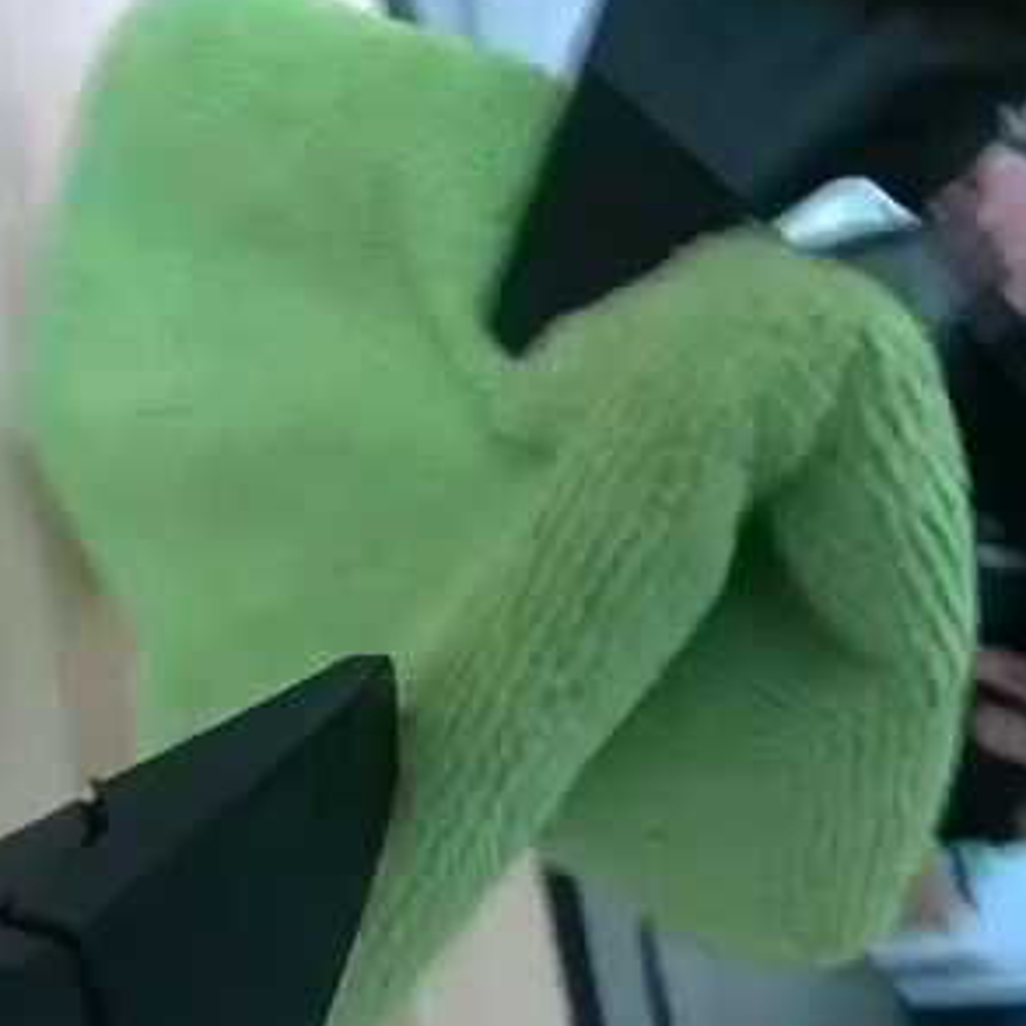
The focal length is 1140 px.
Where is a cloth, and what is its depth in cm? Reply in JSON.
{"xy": [628, 527], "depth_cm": 11.0}
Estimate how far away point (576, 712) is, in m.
0.11
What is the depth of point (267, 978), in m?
0.08
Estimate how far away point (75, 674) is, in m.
0.19
